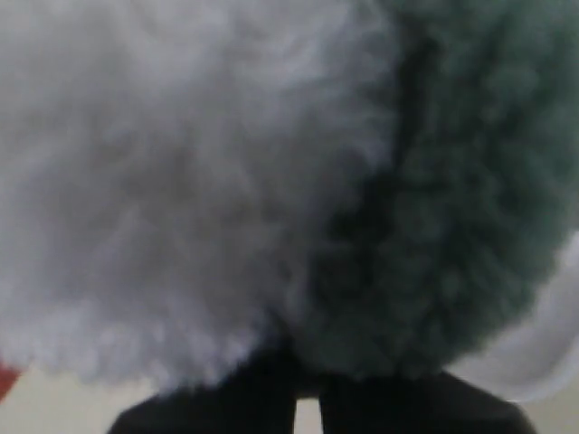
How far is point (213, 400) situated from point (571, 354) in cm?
18.9

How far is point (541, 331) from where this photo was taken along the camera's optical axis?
0.625 feet

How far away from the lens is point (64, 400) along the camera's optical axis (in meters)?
0.290

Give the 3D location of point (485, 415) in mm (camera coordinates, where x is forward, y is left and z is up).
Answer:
(52, -23, -25)

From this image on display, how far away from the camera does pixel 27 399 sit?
30.1cm

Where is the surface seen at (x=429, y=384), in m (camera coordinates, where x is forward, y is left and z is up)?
(0.064, -0.020, -0.026)

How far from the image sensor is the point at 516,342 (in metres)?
0.196

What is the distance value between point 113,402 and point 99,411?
13 millimetres

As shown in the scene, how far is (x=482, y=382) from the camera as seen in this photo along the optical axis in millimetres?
200

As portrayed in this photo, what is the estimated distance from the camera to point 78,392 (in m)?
0.285

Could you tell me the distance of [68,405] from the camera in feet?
0.949

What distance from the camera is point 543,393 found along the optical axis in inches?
7.65

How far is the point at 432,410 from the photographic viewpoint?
54mm

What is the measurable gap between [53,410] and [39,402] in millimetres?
13

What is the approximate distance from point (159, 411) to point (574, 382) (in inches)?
7.89

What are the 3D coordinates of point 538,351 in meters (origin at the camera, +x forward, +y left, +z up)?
(0.191, -0.106, -0.065)
